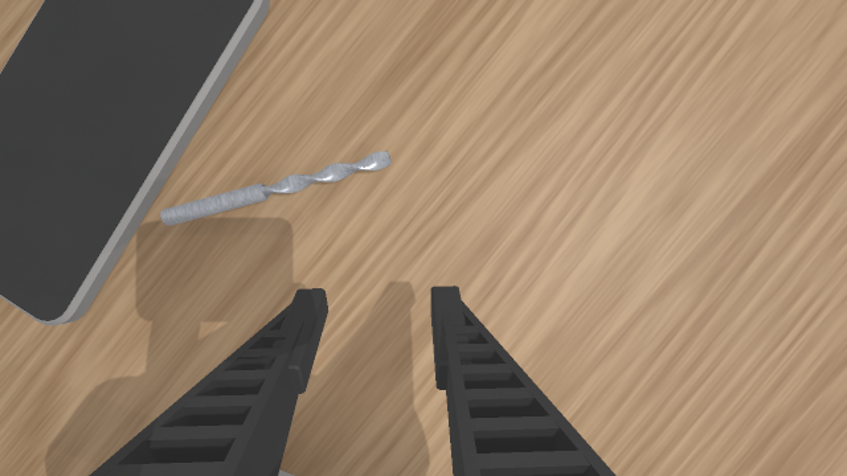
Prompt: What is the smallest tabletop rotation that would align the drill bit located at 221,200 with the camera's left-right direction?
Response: 14 degrees.

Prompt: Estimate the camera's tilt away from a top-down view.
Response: 3 degrees.

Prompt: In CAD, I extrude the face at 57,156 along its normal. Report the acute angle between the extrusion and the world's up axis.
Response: 0 degrees.

